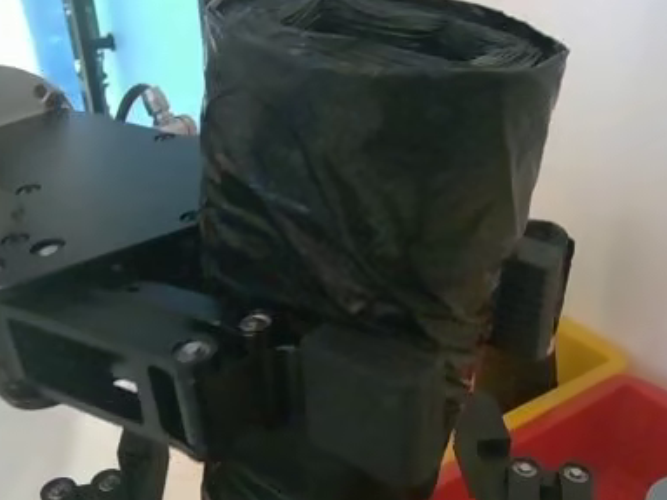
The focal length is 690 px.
Q1. Out of the spot at <168, 492> and the spot at <21, 128>, which one is the farther away?
A1. spot at <168, 492>

Q2. Out of the spot at <401, 223> and the spot at <14, 112>, which one is the farther away?
A2. spot at <14, 112>

Q3. Out of the spot at <220, 375> and the spot at <190, 54>, which one is the farther away?
A3. spot at <190, 54>

Q4. How far is the spot at <342, 352> from me, looking through this camera (mm)?
A4. 99

